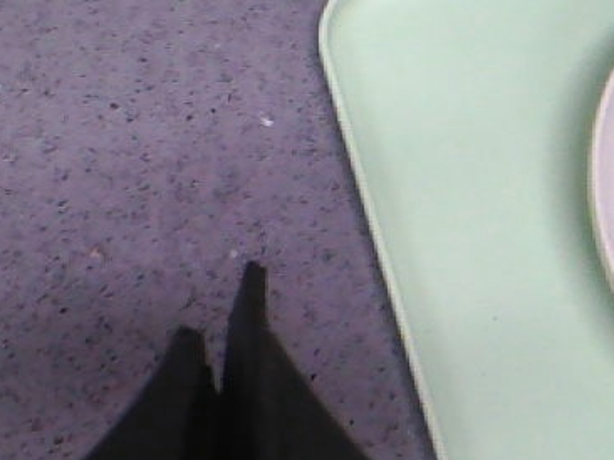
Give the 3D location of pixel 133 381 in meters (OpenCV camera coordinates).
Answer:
(-0.064, 0.056, 0.301)

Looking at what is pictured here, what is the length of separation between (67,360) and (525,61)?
0.227 metres

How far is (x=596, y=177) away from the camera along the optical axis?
0.315m

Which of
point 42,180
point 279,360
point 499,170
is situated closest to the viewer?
point 279,360

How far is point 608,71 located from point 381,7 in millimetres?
101

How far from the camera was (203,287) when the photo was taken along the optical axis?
0.317m

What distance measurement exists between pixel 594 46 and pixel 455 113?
71mm

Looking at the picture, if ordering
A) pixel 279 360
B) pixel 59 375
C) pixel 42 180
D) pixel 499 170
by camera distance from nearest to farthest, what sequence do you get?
pixel 279 360
pixel 59 375
pixel 42 180
pixel 499 170

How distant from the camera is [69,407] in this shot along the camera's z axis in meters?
0.295

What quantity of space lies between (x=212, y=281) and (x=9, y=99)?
11.2 cm

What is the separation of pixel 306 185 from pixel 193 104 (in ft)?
0.189

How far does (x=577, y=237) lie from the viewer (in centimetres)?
34.4

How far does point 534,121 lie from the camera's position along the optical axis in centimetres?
35.5

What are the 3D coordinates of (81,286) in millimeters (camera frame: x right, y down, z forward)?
(-86, 22, 309)

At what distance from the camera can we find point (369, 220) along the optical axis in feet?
1.054

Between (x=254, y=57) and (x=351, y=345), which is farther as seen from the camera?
(x=254, y=57)

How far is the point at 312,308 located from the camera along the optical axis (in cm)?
32.2

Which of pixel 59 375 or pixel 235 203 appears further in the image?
pixel 235 203

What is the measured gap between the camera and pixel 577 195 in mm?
349

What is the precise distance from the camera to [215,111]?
1.111ft

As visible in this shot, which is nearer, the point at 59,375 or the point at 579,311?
the point at 59,375

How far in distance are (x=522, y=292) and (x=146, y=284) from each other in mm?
147

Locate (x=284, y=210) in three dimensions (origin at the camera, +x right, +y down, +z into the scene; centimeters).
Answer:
(-0.9, -0.8, 33.1)
